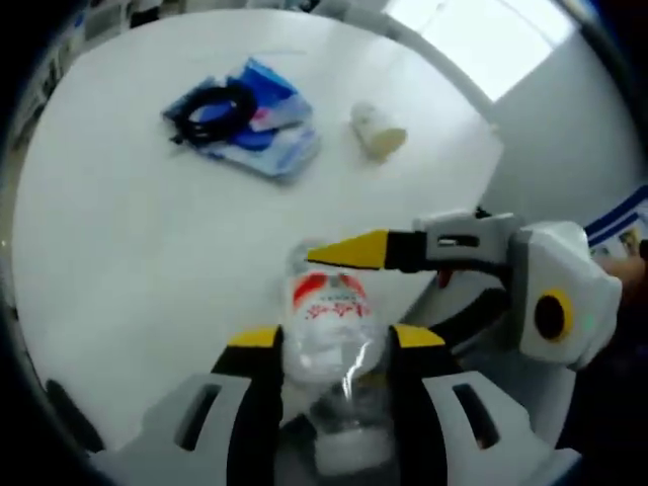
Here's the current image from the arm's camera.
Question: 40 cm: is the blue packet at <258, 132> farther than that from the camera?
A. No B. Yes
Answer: A

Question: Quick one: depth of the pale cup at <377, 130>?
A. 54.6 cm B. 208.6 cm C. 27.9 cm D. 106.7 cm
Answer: C

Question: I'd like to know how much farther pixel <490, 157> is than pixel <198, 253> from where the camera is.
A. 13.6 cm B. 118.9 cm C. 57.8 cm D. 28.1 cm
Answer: C

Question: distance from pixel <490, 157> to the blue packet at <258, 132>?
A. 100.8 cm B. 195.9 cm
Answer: A

